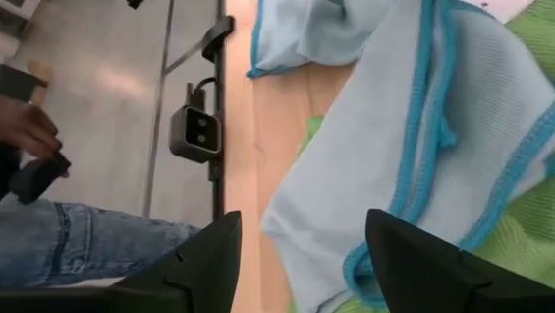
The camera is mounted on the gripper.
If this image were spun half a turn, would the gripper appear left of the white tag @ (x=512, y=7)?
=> no
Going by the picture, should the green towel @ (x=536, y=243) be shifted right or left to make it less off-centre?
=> left
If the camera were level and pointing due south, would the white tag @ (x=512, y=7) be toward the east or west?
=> west
